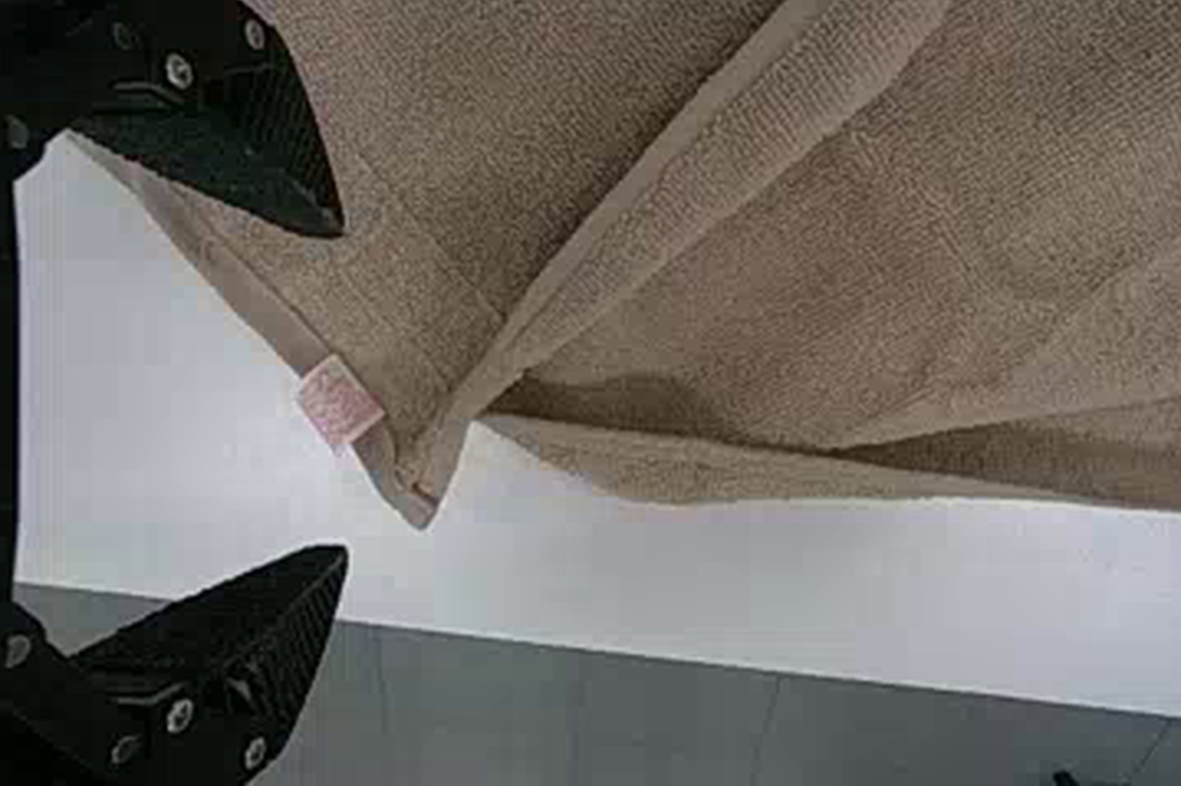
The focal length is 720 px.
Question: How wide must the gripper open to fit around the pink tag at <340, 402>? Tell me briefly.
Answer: Width-wise, the pink tag at <340, 402> comes in at 2.0 cm.

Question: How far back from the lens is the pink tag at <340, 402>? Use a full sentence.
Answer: The camera depth at the pink tag at <340, 402> is 24.1 cm.

